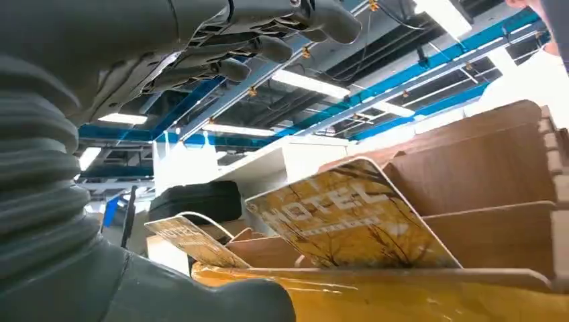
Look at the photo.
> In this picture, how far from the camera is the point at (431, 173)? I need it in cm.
20.1 cm.
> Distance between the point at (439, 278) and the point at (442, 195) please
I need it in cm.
12.8 cm.
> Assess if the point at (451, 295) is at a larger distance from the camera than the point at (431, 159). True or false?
False.
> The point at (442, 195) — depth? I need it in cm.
19.5 cm.
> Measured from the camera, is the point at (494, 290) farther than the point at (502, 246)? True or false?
False.
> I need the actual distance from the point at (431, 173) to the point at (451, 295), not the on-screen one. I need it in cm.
13.6 cm.
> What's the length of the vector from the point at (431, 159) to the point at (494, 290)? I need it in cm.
14.2 cm.
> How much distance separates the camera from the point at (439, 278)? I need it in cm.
8.2 cm.
